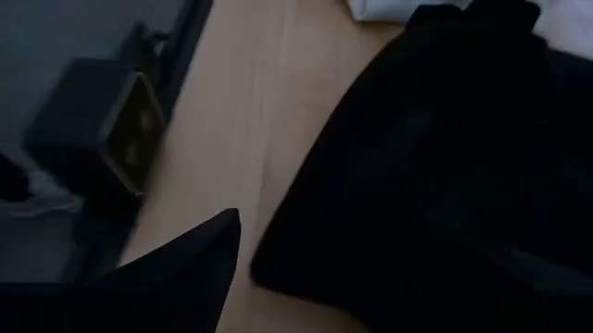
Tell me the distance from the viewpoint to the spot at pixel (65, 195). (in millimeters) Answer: ~140mm
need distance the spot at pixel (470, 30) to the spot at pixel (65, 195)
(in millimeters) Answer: ~261mm
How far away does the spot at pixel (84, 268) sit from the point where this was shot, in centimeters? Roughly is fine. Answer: ~13cm
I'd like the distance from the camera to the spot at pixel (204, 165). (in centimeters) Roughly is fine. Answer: ~16cm
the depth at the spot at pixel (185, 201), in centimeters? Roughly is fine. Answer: ~15cm
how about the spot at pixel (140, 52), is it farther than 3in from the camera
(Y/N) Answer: Y
